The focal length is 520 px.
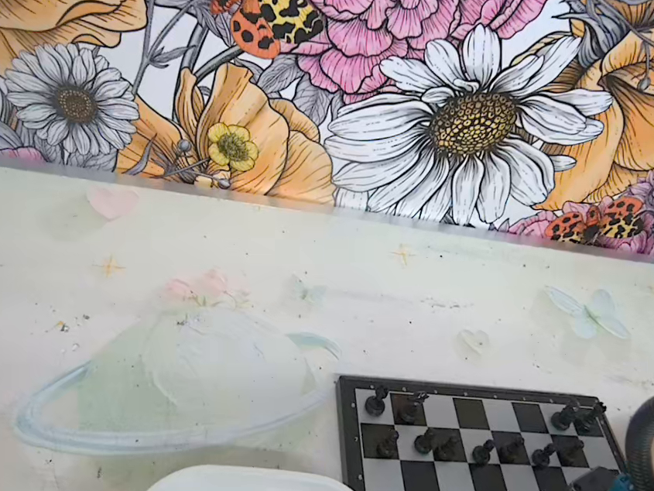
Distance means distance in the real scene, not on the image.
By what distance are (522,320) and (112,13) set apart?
20.91 inches

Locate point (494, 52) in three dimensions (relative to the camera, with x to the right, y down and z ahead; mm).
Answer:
(186, -196, 596)

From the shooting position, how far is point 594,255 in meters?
0.77

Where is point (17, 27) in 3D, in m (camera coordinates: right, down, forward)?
(-0.300, -0.194, 0.558)

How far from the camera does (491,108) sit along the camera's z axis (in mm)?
639

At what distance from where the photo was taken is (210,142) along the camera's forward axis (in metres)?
0.65

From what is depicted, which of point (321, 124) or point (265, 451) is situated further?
point (321, 124)

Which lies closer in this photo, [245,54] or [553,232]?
[245,54]

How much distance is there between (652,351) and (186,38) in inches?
25.09

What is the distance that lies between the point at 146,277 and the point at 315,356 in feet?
0.60

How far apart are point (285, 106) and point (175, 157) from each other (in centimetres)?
14.8

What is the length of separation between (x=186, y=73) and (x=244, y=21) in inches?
3.29

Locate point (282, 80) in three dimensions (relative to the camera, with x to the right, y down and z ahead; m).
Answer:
(-0.046, -0.166, 0.603)

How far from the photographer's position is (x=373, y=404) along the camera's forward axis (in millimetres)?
451

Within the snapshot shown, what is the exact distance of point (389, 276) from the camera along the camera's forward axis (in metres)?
0.61

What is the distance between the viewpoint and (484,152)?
0.68 m

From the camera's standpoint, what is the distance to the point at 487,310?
2.000 ft

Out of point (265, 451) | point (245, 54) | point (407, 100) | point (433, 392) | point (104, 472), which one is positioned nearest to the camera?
point (104, 472)

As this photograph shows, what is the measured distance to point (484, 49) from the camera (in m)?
0.59

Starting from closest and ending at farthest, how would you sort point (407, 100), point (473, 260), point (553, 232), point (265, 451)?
point (265, 451) < point (407, 100) < point (473, 260) < point (553, 232)

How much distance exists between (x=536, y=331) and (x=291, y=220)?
0.32m

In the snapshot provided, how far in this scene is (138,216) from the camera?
1.936 ft

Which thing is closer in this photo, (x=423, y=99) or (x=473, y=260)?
(x=423, y=99)
